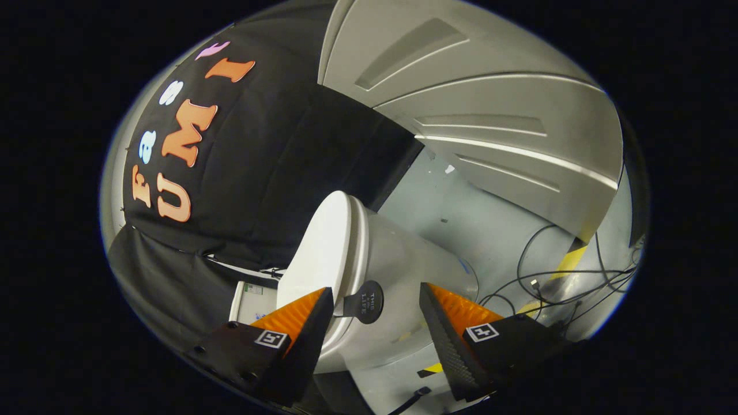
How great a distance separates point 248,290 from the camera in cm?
48.9

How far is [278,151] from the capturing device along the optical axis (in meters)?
0.733

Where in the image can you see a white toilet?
[398, 271]

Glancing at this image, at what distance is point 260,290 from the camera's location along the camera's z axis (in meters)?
0.526

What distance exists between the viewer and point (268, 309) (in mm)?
463

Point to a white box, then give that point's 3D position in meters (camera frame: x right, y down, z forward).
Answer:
(248, 300), at (-0.435, 0.355, 0.451)

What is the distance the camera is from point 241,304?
16.28 inches

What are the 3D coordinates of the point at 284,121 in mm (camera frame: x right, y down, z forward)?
(-400, -452, 665)

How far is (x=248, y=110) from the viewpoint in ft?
1.837

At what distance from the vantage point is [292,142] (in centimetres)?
73.4

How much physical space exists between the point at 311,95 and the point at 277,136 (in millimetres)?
262

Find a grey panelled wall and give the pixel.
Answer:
(490, 109)

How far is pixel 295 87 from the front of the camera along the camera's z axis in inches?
23.01

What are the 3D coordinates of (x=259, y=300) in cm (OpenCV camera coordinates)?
(-40.2, 36.3, 48.0)

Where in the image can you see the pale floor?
[460, 212]
